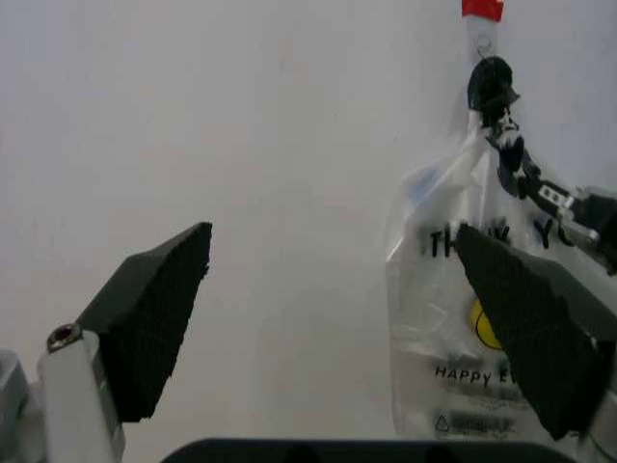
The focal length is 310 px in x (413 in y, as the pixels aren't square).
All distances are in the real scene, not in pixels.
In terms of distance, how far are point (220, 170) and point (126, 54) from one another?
0.566 ft

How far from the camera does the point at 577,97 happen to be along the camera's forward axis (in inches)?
17.86

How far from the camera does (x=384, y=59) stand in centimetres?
43.8

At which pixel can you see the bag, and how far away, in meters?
[443, 329], 0.442 meters

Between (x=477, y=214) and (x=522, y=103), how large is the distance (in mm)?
146

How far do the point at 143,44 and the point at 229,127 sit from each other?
144 millimetres

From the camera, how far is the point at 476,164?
435mm

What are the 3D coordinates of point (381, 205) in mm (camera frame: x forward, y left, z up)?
(452, -107, 31)

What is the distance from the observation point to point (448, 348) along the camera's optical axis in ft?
1.448

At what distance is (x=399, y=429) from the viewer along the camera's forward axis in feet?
1.534

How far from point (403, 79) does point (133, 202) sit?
0.404m

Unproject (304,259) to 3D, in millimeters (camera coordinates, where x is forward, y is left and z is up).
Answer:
(453, 4, -28)

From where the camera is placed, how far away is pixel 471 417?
432 mm

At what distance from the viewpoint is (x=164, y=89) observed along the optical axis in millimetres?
428

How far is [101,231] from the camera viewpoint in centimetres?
43.7
